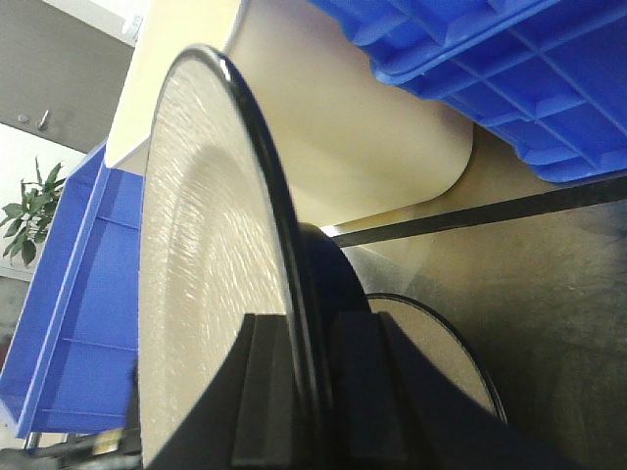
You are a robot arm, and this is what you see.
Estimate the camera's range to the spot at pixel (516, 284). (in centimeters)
about 32.2 centimeters
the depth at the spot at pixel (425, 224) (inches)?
about 16.0 inches
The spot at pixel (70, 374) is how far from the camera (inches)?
about 25.9 inches
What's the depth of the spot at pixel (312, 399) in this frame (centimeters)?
about 8.5 centimeters
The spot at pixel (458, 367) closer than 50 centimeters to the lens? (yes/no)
yes
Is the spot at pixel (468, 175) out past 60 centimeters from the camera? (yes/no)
no
